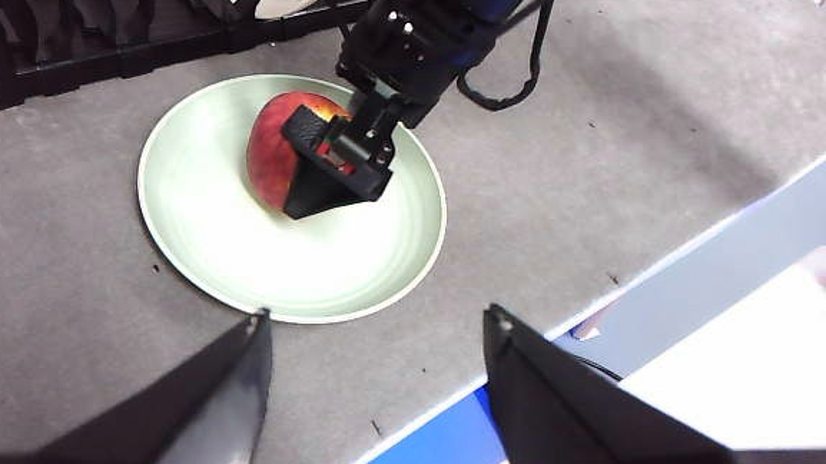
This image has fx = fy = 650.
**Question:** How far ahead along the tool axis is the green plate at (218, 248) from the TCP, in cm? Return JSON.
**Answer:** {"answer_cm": 24.9}

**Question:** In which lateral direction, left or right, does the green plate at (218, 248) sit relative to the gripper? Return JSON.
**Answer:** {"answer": "left"}

